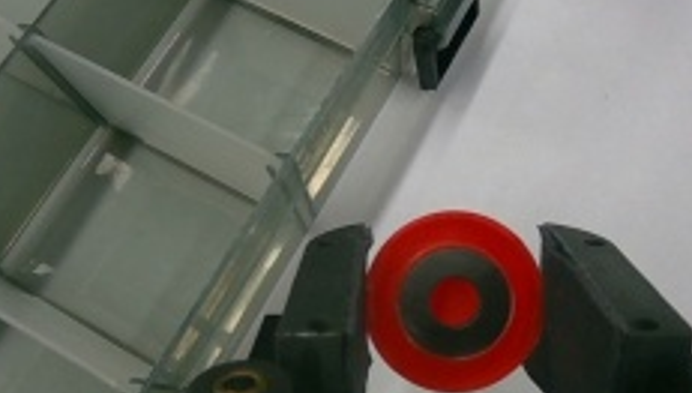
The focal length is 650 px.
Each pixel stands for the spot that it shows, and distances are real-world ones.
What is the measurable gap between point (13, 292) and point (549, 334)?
12.2 cm

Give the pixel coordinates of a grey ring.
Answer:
(456,304)

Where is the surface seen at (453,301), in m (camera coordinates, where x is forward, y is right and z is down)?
(0.088, 0.015, 0.014)

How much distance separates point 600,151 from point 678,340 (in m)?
0.108

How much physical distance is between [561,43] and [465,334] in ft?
0.377

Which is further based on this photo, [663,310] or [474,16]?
[474,16]

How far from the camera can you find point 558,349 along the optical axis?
84 millimetres

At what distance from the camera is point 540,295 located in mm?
87

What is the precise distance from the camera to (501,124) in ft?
0.556

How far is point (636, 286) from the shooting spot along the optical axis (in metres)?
0.075

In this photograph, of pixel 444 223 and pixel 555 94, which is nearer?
pixel 444 223

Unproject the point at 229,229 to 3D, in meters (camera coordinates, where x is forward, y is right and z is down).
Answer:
(0.166, -0.029, 0.008)

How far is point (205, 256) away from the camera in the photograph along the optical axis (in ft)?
0.540

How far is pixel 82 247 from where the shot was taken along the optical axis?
0.551 feet

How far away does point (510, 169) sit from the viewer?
0.542 feet

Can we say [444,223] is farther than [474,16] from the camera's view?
No

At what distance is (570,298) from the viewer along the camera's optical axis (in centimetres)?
8.0
